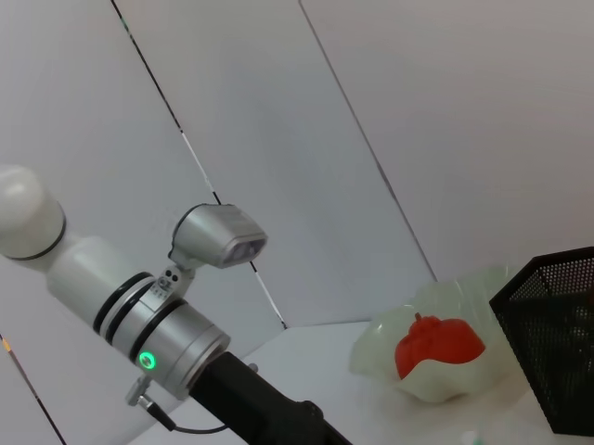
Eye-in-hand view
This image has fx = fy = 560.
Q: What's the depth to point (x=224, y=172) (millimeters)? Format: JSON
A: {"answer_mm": 969}
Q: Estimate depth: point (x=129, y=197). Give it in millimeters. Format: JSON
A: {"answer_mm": 939}
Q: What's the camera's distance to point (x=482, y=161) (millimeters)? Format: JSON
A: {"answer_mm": 586}
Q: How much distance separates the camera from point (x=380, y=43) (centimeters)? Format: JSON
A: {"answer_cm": 61.6}
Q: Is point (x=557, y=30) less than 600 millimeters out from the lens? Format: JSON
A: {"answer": true}
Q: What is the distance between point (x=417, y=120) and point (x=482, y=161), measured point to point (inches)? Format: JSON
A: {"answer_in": 3.4}
